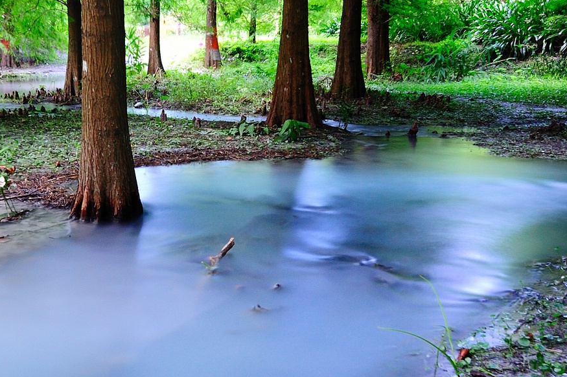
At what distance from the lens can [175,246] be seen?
7.61 m

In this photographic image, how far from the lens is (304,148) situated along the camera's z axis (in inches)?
528

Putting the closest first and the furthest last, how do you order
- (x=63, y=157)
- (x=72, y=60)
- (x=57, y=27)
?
(x=63, y=157), (x=72, y=60), (x=57, y=27)

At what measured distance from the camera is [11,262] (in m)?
6.78

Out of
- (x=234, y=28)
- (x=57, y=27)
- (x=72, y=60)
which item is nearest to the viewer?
(x=72, y=60)

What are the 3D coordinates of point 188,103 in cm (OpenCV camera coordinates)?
(-303, -268, 2088)

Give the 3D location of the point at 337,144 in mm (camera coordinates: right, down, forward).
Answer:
(1006, -890, 13982)

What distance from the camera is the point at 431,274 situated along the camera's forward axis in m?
7.12

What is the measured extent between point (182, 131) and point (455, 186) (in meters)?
6.45

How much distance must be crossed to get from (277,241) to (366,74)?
20.4 meters

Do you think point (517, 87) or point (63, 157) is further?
point (517, 87)

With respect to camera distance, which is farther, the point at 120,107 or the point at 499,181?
the point at 499,181

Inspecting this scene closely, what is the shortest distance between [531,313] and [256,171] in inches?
245

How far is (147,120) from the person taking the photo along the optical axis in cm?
1713

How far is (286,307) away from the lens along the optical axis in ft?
20.4

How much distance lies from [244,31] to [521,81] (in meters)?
23.9

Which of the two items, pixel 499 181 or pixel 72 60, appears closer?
pixel 499 181

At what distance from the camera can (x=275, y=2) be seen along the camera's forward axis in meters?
31.6

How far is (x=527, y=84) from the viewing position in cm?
2561

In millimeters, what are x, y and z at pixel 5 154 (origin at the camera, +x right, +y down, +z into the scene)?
(-5014, -614, 11486)

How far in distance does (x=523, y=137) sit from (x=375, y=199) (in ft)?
22.6

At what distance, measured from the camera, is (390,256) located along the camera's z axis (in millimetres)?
7688

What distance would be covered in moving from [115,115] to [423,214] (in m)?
4.34
